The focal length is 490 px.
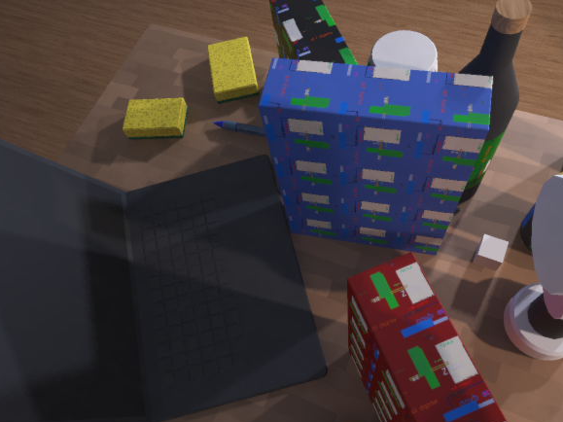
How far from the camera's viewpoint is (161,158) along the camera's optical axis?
78.5 centimetres

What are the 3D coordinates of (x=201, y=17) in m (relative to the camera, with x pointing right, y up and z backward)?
(-0.350, 0.845, -2.201)

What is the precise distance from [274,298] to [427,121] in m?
0.324

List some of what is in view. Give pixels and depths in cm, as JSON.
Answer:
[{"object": "laptop", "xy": [132, 297], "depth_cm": 66.3}, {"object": "cube", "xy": [490, 252], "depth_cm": 61.7}, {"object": "sponge", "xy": [156, 119], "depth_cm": 78.6}]

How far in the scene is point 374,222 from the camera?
60.7 cm

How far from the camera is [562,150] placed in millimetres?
703

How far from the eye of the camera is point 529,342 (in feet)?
1.834

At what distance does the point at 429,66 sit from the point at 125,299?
488 mm

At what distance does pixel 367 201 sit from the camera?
1.852 ft

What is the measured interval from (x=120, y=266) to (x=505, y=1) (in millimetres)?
541

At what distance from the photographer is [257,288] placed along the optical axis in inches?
25.75

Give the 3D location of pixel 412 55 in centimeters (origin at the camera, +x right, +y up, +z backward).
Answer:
(16.4, 19.3, -62.3)

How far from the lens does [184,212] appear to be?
2.362 ft

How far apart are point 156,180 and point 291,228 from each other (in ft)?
0.771

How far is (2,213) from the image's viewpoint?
552 millimetres
